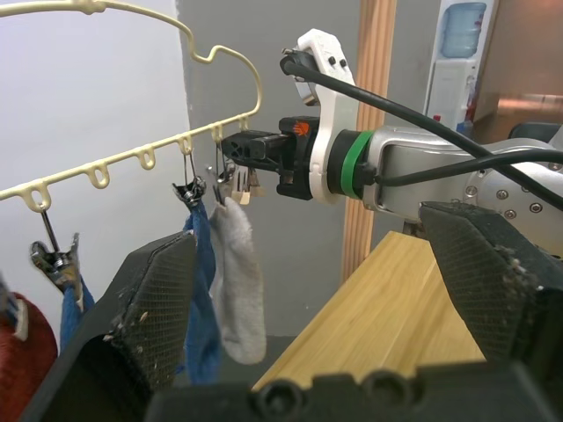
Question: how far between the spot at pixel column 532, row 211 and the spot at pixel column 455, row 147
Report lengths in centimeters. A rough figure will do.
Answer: Looks like 5 cm.

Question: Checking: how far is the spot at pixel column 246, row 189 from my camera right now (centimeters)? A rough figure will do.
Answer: Estimated at 29 cm.

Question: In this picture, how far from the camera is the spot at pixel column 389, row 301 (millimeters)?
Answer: It's roughly 472 mm from the lens.

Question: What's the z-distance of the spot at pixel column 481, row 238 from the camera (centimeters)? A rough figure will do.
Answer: It's roughly 7 cm from the lens.

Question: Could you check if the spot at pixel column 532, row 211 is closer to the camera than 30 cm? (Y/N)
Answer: Y

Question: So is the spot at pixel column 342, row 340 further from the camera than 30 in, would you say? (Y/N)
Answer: N

